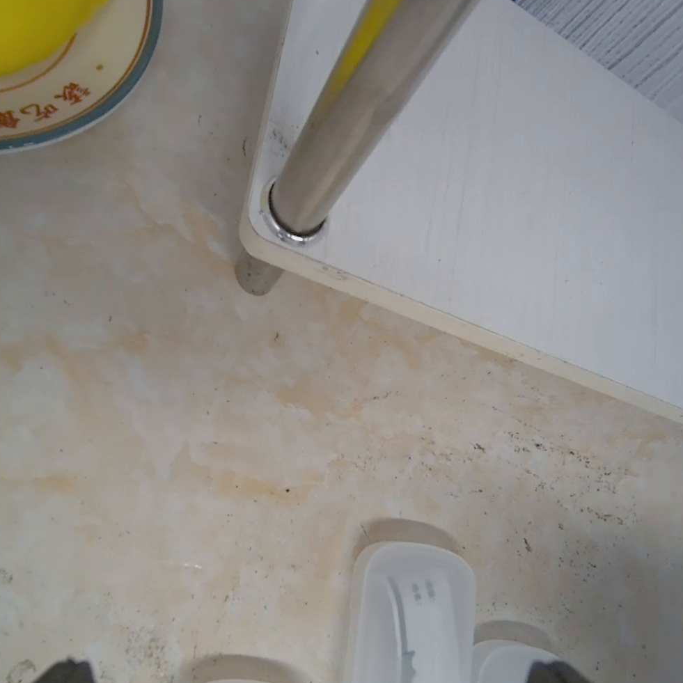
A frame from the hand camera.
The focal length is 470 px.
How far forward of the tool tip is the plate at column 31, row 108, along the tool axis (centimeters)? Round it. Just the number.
19
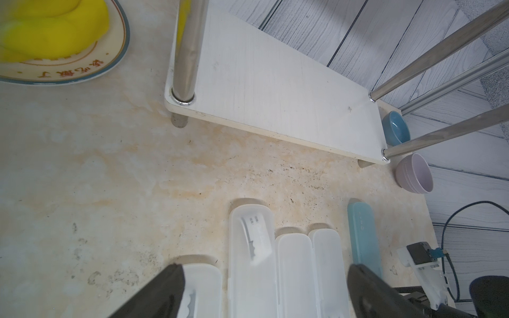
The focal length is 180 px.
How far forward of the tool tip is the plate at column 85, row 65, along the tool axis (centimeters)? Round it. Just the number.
20
